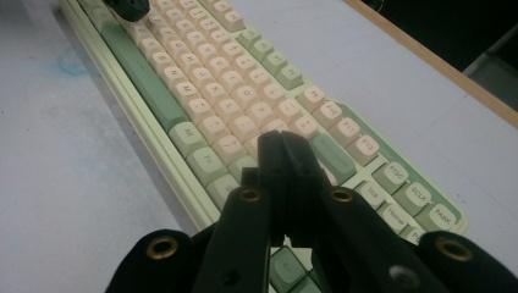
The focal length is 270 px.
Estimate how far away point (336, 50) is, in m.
0.338
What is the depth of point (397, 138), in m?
0.265
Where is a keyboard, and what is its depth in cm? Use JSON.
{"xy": [209, 88], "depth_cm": 19.9}
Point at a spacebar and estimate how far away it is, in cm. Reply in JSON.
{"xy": [170, 114], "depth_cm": 17.8}
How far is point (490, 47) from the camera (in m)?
1.264
